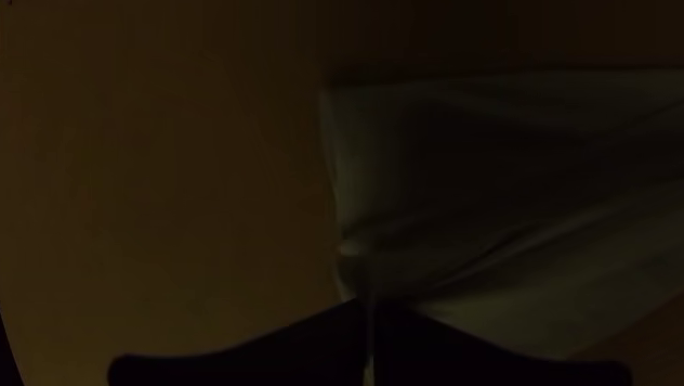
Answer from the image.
> Judge whether point [241, 136] lies more than 100 millimetres away from the camera.
yes
> Report the depth value at point [212, 318]. Reply in plain English.
195 millimetres from the camera.
> how far away is point [337, 25] from point [241, 136]
Reply in plain English.
It comes to 88 millimetres.
> Under 110 millimetres from the camera, point [195, 130]?
no
> 400 millimetres: is point [166, 174] farther than that from the camera?
no
> What distance is point [337, 25] from the camera at? Reply in plain English.
The depth is 213 millimetres.
> what depth is point [429, 4] at
Reply in plain English.
It's 218 millimetres away.
> How far off is point [564, 1] from whoever took this picture? Reply in plain English.
226 millimetres or so.
